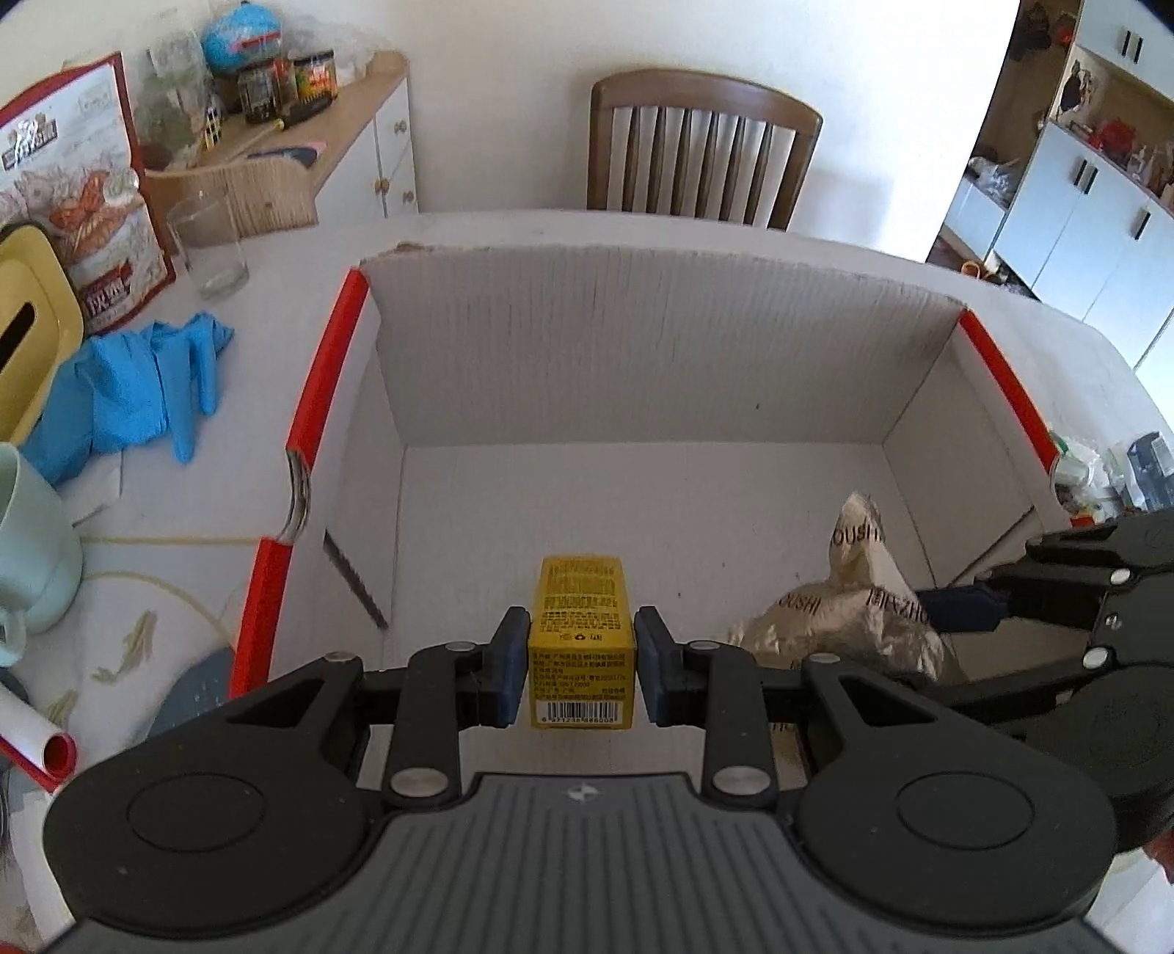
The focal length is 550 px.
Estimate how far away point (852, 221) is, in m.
1.116
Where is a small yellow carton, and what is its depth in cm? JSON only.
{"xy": [581, 646], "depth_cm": 12.7}
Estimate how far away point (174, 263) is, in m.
0.365
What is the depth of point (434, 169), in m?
0.936
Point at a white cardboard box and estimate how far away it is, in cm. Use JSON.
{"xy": [660, 351], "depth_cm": 23.7}
